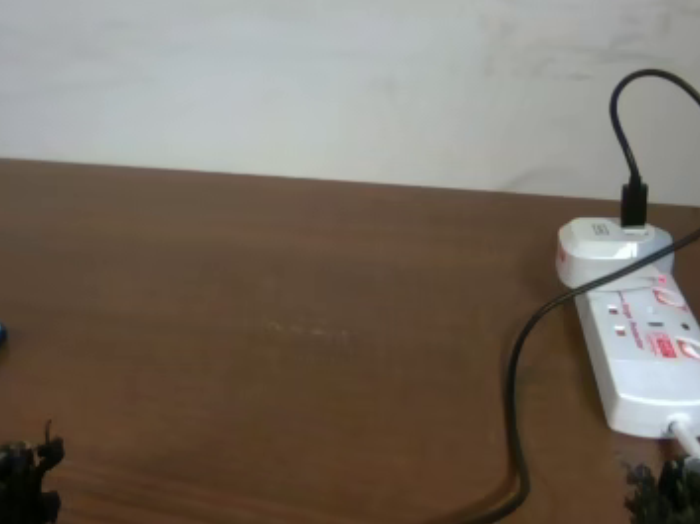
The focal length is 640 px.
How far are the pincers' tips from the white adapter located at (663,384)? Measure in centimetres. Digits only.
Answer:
29.9
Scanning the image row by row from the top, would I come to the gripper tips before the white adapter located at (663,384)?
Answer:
no
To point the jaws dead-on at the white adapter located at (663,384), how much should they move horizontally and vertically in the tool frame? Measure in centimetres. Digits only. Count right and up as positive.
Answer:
[16.4, -13.8]
